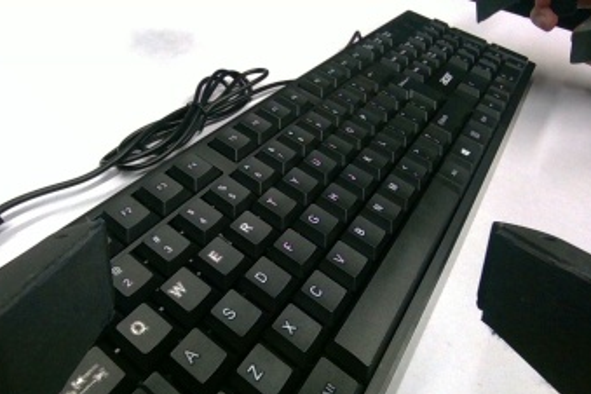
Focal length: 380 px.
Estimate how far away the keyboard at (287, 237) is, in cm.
15.9
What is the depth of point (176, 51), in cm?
29.0
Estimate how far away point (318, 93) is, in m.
0.237
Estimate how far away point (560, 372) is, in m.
0.067
